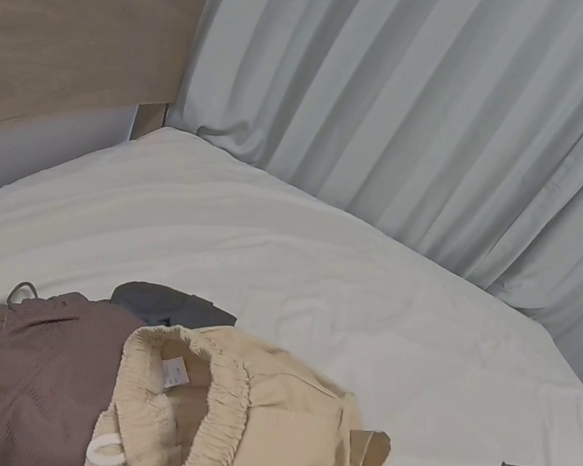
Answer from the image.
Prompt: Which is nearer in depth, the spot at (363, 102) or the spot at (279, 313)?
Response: That would be the spot at (279, 313).

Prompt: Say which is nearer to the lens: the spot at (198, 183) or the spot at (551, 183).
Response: Should be the spot at (198, 183).

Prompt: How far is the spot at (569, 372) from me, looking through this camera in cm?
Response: Estimated at 94.9 cm.

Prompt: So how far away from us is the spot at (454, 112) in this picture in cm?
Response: Roughly 104.6 cm from the viewpoint.

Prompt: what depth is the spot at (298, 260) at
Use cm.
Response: 69.3 cm or so.

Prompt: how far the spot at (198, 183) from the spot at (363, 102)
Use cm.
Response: Close to 63.3 cm.

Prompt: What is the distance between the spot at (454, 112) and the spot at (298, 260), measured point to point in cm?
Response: ~82.1 cm

